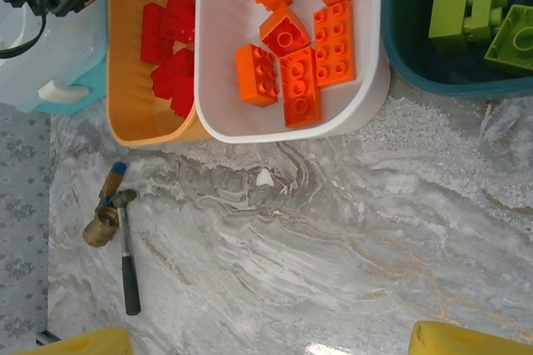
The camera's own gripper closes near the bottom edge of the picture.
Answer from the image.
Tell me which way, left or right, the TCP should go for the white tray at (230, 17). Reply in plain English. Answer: The white tray at (230, 17) lies to the gripper's left.
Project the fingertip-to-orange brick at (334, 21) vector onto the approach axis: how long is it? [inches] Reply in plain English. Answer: Looking down the gripper's axis, the fingertips are behind the orange brick at (334, 21) by 10.1 inches.
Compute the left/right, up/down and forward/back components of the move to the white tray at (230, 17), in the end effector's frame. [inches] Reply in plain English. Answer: The hand-frame displacement from the fingertips to the white tray at (230, 17) is 1.3 inches to the left, 3.7 inches up and 12.2 inches forward.
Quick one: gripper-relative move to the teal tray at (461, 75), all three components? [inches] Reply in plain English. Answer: The end effector reaches the teal tray at (461, 75) with its fingertips after moving 5.2 inches to the right, 2.0 inches up and 7.2 inches forward.
